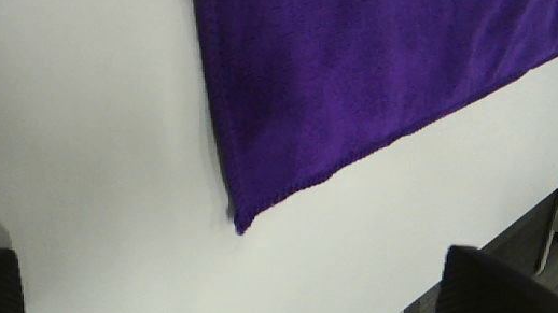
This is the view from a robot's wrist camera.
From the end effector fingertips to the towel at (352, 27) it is 10.1 cm.
